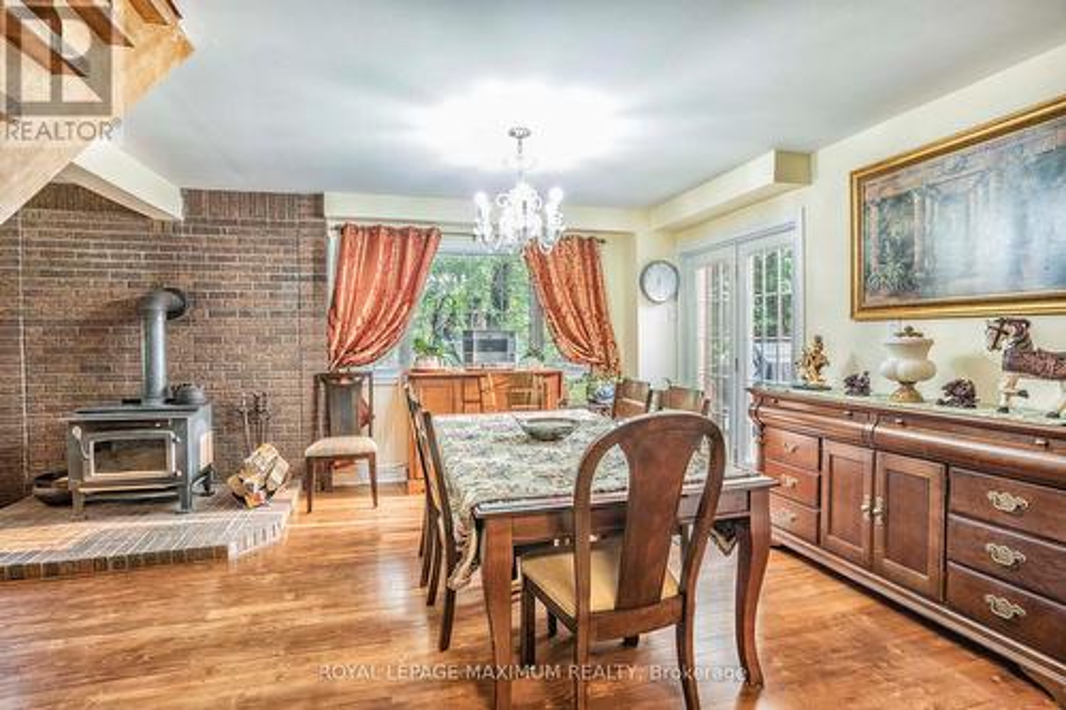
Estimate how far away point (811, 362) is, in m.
3.432
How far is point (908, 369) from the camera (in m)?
2.732
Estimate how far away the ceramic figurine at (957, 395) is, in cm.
249.2
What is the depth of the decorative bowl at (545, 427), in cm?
257.4
